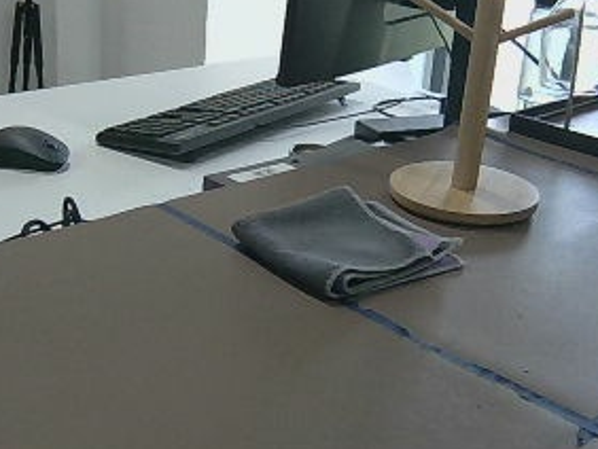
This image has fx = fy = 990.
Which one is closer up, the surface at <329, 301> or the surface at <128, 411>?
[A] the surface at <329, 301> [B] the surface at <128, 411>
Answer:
B
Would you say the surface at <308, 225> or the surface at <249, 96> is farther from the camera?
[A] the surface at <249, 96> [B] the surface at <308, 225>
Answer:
A
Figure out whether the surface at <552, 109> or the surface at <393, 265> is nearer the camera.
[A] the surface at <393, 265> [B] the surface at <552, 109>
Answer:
A
